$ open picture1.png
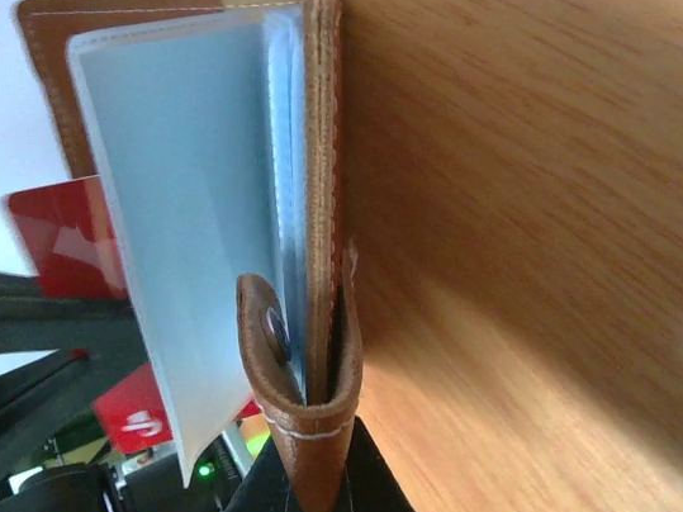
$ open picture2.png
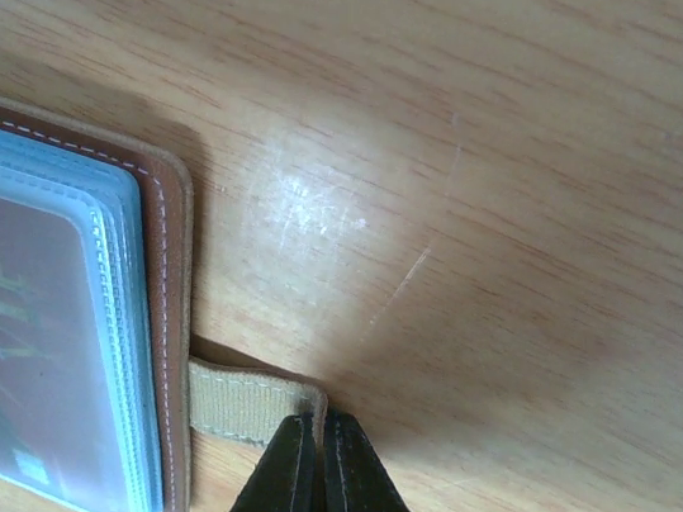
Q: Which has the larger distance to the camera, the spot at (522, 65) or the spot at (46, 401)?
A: the spot at (46, 401)
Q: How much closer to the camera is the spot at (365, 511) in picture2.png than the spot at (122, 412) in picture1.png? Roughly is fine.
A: 8 cm
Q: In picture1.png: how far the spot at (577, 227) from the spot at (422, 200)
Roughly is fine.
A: approx. 4 cm
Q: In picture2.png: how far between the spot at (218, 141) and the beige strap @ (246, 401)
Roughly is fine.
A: approx. 5 cm
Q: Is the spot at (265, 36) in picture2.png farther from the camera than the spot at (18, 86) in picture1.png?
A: no
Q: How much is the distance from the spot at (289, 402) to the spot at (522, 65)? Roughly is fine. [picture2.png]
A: approx. 7 cm
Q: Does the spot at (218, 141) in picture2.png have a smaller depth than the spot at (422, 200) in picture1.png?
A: yes
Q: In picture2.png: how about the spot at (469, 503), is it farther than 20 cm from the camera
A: no
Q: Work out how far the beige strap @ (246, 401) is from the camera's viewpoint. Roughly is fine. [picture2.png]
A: approx. 9 cm
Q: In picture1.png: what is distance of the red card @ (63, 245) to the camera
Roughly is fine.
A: approx. 11 cm
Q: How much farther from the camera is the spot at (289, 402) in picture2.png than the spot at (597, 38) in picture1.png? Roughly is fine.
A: 2 cm
